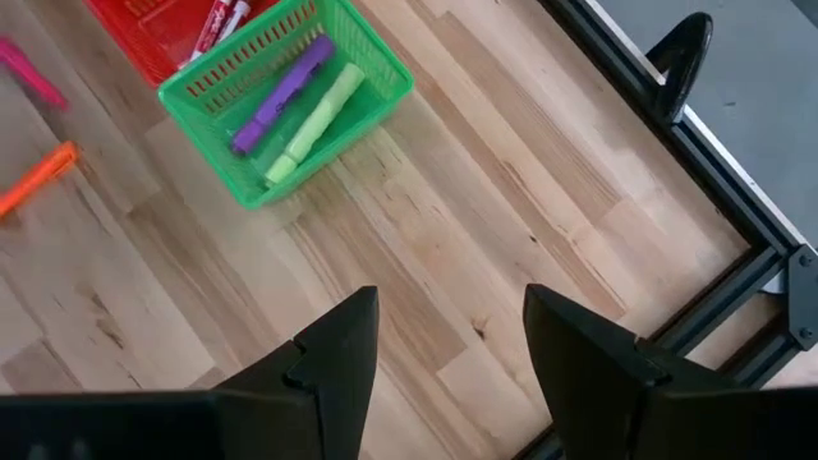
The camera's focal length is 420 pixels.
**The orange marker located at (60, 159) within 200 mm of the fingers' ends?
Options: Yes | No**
No

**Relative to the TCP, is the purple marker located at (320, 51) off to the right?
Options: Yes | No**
No

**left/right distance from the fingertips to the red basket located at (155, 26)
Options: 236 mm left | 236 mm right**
236 mm left

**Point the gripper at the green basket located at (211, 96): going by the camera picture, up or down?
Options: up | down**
up

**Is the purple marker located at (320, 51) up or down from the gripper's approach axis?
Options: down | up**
up

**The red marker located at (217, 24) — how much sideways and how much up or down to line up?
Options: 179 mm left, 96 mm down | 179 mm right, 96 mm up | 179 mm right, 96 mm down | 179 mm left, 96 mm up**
179 mm left, 96 mm up

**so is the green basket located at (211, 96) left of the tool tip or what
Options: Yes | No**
Yes

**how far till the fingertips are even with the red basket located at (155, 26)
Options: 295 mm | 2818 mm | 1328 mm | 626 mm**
295 mm

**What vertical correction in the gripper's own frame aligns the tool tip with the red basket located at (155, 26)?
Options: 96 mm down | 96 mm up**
96 mm up

